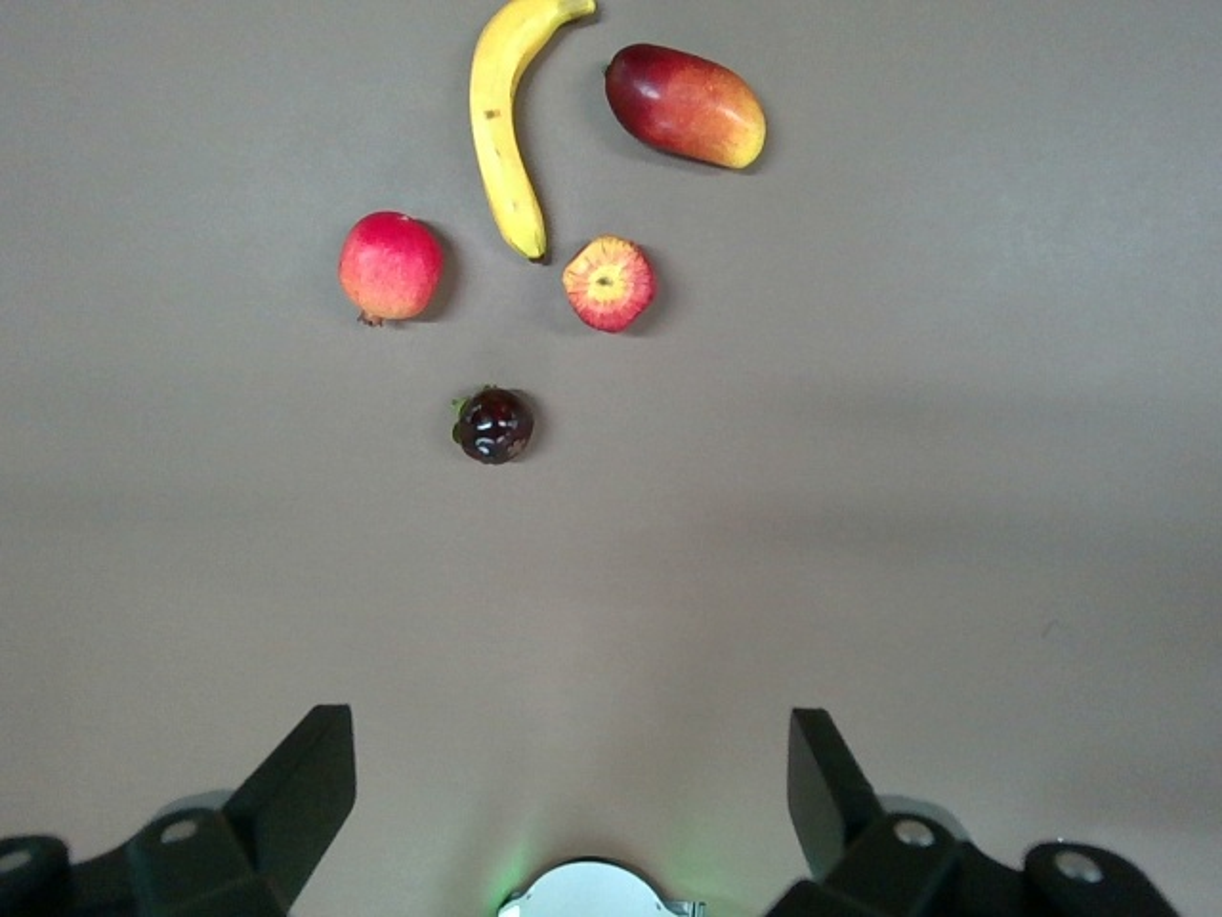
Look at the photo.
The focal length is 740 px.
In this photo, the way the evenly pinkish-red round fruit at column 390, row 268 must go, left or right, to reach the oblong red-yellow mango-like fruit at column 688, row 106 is right.
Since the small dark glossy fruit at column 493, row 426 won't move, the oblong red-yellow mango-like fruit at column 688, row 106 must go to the left in the image to meet it.
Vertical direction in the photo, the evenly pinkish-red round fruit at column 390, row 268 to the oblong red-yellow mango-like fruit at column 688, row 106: up.
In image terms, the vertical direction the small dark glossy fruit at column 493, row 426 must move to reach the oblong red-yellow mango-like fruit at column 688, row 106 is up.
